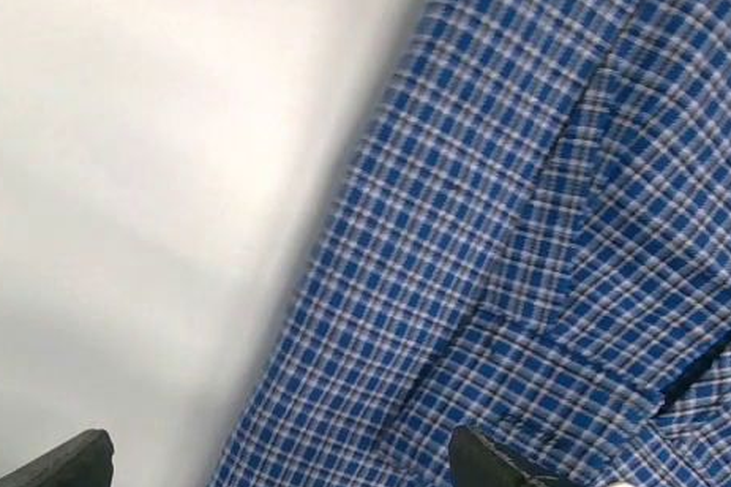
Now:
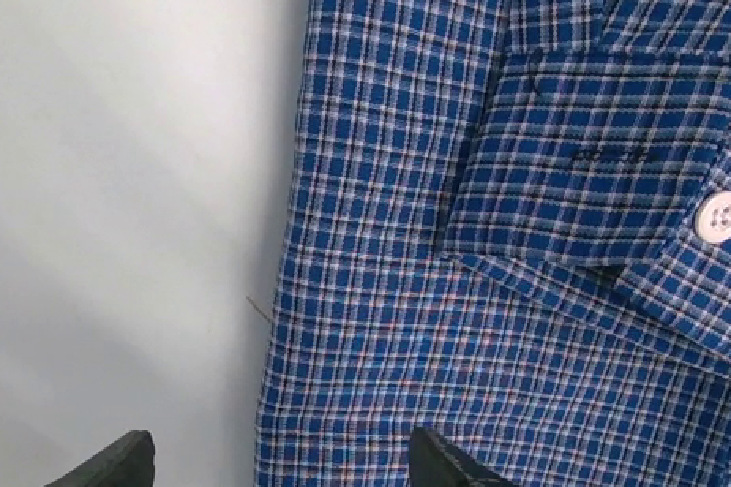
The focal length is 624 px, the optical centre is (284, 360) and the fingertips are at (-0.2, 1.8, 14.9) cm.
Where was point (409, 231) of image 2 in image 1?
[357, 423]
